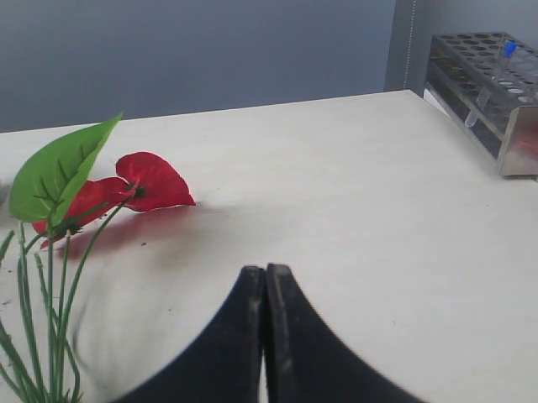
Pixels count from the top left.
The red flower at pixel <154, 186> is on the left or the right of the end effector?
Confirmed: left.
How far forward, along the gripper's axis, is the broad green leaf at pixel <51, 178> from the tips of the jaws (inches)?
Roughly 7.1 in.
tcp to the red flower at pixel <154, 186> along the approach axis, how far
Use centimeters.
Around 28.3 cm to go.
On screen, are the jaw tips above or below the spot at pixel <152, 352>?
In the 2D image, the jaw tips are above the spot at pixel <152, 352>.
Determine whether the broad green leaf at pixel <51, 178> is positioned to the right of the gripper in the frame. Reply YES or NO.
NO
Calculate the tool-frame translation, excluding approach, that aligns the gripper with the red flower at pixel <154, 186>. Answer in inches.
The sideways and vertical offset from the gripper's axis to the red flower at pixel <154, 186> is 4.3 in to the left and 2.9 in down.
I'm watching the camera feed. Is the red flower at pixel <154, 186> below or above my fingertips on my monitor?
The red flower at pixel <154, 186> appears above the fingertips in the image.
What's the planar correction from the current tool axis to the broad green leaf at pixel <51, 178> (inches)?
Move the gripper 5.9 in to the left and 1.1 in down.
